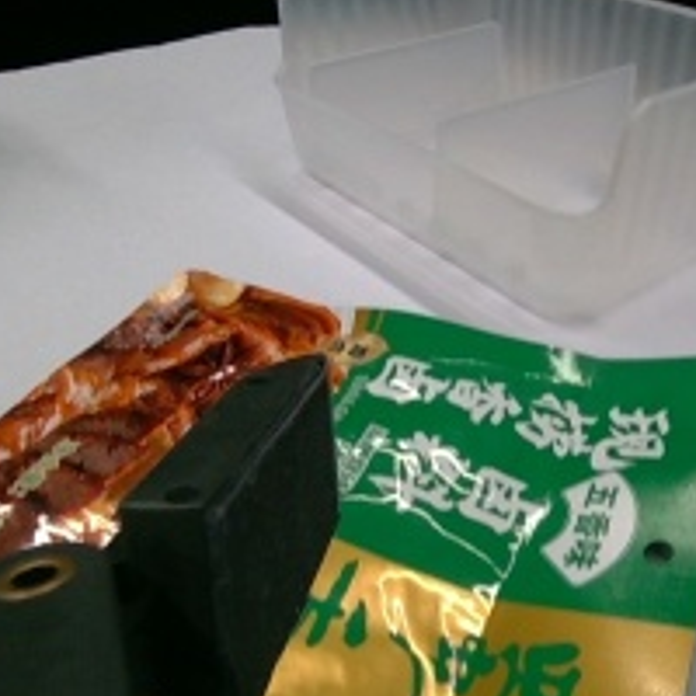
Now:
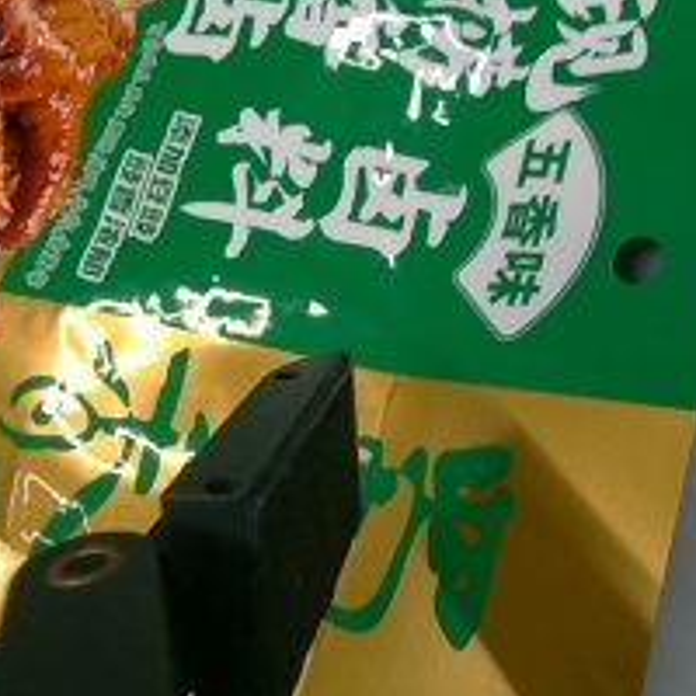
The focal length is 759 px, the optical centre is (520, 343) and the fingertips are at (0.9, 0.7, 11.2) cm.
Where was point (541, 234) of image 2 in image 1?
[598, 533]
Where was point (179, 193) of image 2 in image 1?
[368, 468]
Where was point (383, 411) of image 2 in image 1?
[486, 620]
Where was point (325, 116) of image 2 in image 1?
[467, 446]
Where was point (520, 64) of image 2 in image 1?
[586, 444]
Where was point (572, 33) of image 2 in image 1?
[618, 434]
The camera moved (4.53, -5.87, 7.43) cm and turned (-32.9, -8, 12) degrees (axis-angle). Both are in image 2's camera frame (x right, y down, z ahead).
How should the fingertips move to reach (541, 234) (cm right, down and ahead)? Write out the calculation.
In image 1: (598, 533)
Lens distortion: small
With the camera's turn undone = (598, 533) rotated by (32.9, 8, -12) degrees = (706, 51)
Disparity in y = 51 - 234 = -183 px
Pixels from centre = 51 - 343 = -292 px
Depth = (focal length · move down - pixels from centre · move ahead) / disparity = (759 · (-5.87) - (-292) · 7.43) / (-183) = (-4455.33 - (-2169.56)) / (-183) = -2285.77 / (-183) = 12.5 cm
Right of the camera = (x - centre x) · depth / focal length = (541 - 520) · 12.5 / 759 = 0.3 cm
Down from the camera = (y - centre y) · depth / focal length = (234 - 343) · 12.5 / 759 = -1.8 cm
From the fingertips = (right, down, depth) - fingertips = (0.3, -1.8, 12.5) - (0.9, 0.7, 11.2) = (-0.6, -2.5, 1.3) cm
Would closing now pinch that exact spot? no
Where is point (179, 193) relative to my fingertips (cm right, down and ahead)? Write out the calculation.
In image 1: (368, 468)
Lens distortion: small
With the camera's turn undone = (368, 468) rotated by (32.9, 8, -12) degrees = (454, 37)
Disparity in x = 454 - 179 = 275 px
Pixels from centre = 454 - 520 = -66 px
Depth = (focal length · move right - pixels from centre · move ahead) / disparity = (759 · 4.53 - (-66) · 7.43) / 275 = (3438.27 - (-490.38)) / 275 = 3928.65 / 275 = 14.3 cm
Right of the camera = (x - centre x) · depth / focal length = (179 - 520) · 14.3 / 759 = -6.4 cm
Down from the camera = (y - centre y) · depth / focal length = (193 - 343) · 14.3 / 759 = -2.8 cm
From the fingertips = (right, down, depth) - fingertips = (-6.4, -2.8, 14.3) - (0.9, 0.7, 11.2) = (-7.3, -3.5, 3.1) cm
Would closing now pinch that exact spot? no
